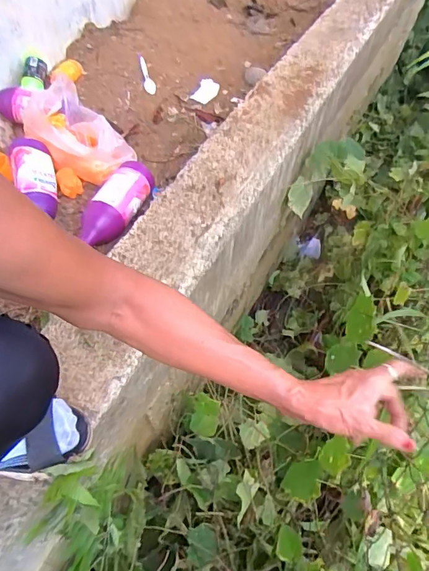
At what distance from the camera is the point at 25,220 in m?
0.271

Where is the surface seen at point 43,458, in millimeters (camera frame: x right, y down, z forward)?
(-218, 221, 556)

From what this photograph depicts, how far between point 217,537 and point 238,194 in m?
0.711

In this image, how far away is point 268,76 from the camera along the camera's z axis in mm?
1071

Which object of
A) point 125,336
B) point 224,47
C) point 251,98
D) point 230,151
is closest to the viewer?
point 125,336

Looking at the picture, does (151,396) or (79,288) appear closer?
(79,288)

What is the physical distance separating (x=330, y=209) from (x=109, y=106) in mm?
1000

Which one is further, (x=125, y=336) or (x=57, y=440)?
(x=57, y=440)

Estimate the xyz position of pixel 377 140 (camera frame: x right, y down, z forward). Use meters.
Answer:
(0.665, -0.591, 1.781)

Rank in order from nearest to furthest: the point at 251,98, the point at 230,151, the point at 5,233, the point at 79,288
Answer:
1. the point at 5,233
2. the point at 79,288
3. the point at 230,151
4. the point at 251,98

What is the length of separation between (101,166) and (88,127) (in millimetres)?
110

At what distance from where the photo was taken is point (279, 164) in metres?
0.912

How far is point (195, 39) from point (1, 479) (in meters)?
1.242

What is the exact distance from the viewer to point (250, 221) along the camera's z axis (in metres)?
0.874

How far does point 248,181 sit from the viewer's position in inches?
34.24

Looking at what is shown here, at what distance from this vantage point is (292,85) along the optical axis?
104.6 cm

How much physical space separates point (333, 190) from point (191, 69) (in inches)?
31.90

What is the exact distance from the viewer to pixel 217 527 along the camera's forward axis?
3.034 feet

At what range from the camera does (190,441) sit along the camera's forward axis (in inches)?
38.09

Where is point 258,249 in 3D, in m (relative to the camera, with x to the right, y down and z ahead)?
(0.110, -0.090, 1.102)

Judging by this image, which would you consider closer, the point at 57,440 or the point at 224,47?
the point at 57,440

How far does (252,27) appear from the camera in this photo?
1408mm

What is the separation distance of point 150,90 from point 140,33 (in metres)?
0.250
